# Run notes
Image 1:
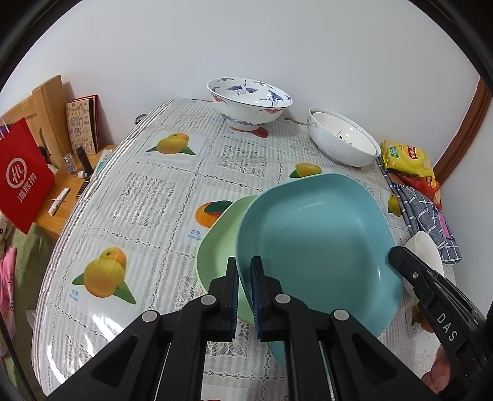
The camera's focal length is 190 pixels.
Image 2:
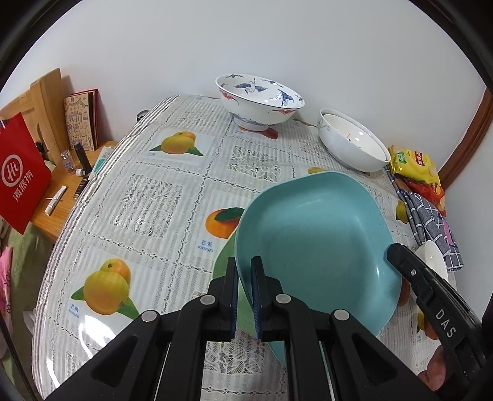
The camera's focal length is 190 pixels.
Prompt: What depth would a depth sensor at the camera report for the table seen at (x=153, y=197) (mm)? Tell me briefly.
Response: Depth: 217 millimeters.

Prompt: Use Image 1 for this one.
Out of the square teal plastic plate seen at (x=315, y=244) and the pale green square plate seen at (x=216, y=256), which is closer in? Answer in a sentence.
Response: The square teal plastic plate is nearer the lens.

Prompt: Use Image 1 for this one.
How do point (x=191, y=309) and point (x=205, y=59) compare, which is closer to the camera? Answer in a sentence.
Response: Point (x=191, y=309) is nearer the lens.

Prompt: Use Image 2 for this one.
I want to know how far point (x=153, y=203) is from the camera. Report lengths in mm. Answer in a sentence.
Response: I'd estimate 212 millimeters.

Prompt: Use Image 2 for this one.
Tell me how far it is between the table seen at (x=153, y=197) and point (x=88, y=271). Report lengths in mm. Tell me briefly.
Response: Roughly 122 millimeters in a straight line.

